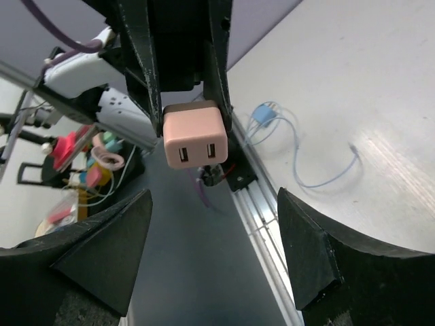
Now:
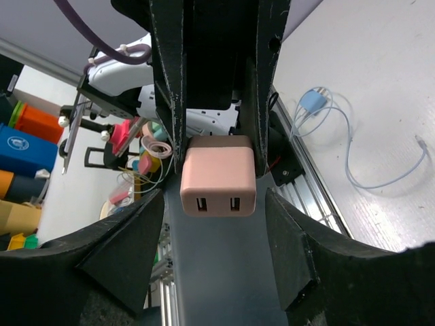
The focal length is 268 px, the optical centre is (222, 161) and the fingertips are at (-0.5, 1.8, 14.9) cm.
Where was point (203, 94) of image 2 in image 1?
[170, 76]
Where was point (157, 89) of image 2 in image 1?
[127, 75]
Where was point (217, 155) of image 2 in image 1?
[191, 115]
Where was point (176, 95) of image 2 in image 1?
[149, 70]
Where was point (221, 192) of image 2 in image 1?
[198, 139]
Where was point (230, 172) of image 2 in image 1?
[204, 125]
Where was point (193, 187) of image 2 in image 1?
[175, 138]
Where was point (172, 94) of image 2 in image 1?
[145, 69]
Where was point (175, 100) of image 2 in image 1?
[148, 74]
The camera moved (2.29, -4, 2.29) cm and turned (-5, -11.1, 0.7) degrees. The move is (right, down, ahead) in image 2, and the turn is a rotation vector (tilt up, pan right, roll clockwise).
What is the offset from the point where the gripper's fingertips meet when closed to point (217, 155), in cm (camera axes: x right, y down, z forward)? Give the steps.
Match in image 1: (191, 115)
Lens distortion: small
With the camera's turn undone = (191, 115) rotated by (5, 11.1, -0.7) degrees = (242, 91)
Parallax in y = 91 - 155 = -64 px
Pixels from centre = 91 - 161 = -70 px
Depth = (focal length * move down - pixels from centre * move ahead) / parallax = (268 * (-4) - (-70) * 2.29) / (-64) = (-1072 - (-160.3)) / (-64) = -911.7 / (-64) = 14.2 cm
Right of the camera = (x - centre x) * depth / focal length = (217 - 222) * 14.2 / 268 = -0.3 cm
Down from the camera = (y - centre y) * depth / focal length = (155 - 161) * 14.2 / 268 = -0.3 cm
Offset = (right, down, depth) - fingertips = (-0.3, -0.3, 14.2) - (-0.5, 1.8, 14.9) = (0.2, -2.1, -0.7) cm
If I closed now, would that point be between the fingertips? no
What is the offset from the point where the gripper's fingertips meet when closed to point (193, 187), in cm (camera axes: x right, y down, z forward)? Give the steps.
Match in image 1: (175, 138)
Lens distortion: small
With the camera's turn undone = (175, 138) rotated by (5, 11.1, -0.7) degrees = (227, 115)
Parallax in y = 115 - 187 = -72 px
Pixels from centre = 115 - 161 = -46 px
Depth = (focal length * move down - pixels from centre * move ahead) / parallax = (268 * (-4) - (-46) * 2.29) / (-72) = (-1072 - (-105.34)) / (-72) = -966.66 / (-72) = 13.4 cm
Right of the camera = (x - centre x) * depth / focal length = (193 - 222) * 13.4 / 268 = -1.5 cm
Down from the camera = (y - centre y) * depth / focal length = (187 - 161) * 13.4 / 268 = 1.3 cm
Offset = (right, down, depth) - fingertips = (-1.5, 1.3, 13.4) - (-0.5, 1.8, 14.9) = (-1.0, -0.5, -1.5) cm
If I closed now, would that point be between the fingertips? maybe
